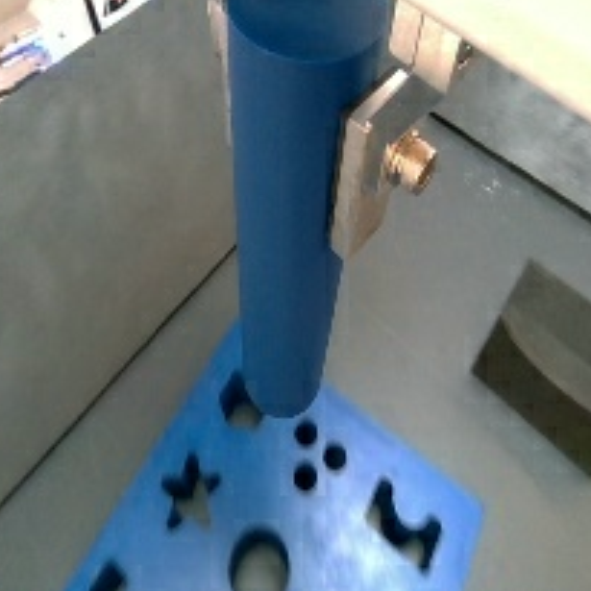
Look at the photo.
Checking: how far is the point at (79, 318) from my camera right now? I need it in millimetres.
Estimated at 405 millimetres.
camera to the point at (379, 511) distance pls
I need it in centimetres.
It's roughly 38.1 centimetres from the lens.
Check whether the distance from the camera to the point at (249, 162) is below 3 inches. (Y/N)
N
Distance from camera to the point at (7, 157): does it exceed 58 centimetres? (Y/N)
N
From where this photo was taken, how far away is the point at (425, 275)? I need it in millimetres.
The point at (425, 275) sits about 500 millimetres away.
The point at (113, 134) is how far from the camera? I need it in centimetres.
41.5 centimetres.
